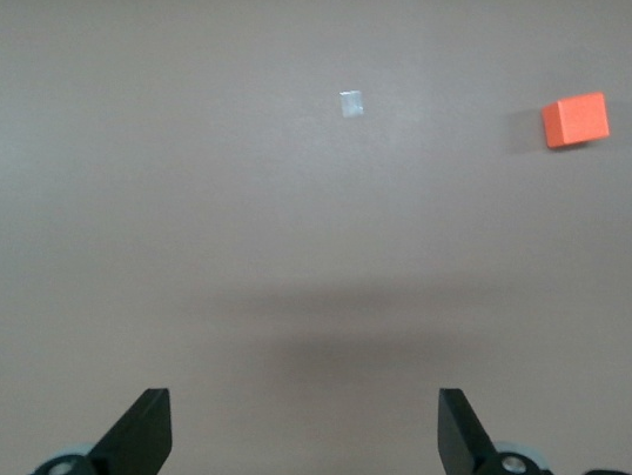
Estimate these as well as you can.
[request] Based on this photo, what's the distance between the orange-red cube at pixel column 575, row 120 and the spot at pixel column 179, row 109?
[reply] Roughly 46.9 cm
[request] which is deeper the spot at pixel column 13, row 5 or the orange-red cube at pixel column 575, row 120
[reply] The spot at pixel column 13, row 5
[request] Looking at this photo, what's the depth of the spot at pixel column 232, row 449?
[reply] Roughly 60.8 cm
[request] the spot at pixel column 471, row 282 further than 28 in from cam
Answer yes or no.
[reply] No
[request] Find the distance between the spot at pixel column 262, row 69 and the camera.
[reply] Roughly 55.9 cm
